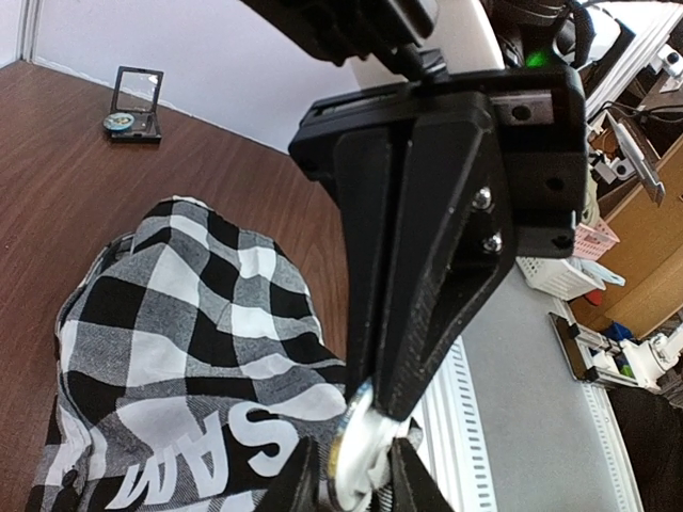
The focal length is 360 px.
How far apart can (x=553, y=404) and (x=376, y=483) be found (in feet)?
1.738

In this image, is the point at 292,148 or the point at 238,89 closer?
the point at 292,148

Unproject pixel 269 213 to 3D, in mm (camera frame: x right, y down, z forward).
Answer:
(-103, -68, 446)

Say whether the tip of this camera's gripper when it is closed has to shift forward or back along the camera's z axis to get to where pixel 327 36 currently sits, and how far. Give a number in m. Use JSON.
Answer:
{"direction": "back", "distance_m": 0.020}

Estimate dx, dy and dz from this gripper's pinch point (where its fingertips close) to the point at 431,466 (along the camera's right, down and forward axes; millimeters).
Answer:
(79, 145, 221)

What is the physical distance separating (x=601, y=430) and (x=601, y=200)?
3.106 metres

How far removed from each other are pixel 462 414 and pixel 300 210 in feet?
1.094

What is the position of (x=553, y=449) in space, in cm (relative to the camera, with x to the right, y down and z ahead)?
(28.9, 25.9, 41.3)

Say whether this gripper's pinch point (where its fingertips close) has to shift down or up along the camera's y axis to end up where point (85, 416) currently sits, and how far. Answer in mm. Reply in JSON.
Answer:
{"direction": "down", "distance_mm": 33}

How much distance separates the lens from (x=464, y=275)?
4.56 inches

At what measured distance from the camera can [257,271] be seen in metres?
0.338

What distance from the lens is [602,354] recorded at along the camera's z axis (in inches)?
26.98

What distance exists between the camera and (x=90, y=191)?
31.6cm

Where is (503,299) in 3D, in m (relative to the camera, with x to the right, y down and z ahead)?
(0.275, 0.057, 0.609)

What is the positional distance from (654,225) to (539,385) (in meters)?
2.526

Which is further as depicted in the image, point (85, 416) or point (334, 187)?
point (85, 416)

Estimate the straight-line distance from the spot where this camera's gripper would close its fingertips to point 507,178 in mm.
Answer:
97

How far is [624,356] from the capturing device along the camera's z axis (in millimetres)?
737

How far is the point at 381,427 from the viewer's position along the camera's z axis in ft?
0.278

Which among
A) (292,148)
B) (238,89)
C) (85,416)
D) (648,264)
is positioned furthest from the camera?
(648,264)

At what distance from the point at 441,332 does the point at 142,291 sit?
0.203m

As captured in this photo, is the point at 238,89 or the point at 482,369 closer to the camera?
the point at 482,369

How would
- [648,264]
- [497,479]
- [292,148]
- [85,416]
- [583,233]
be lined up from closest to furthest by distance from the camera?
[292,148], [85,416], [497,479], [583,233], [648,264]

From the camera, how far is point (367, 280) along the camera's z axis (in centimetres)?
9.0

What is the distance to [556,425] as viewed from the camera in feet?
1.486

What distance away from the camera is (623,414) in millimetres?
575

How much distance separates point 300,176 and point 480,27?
0.477 metres
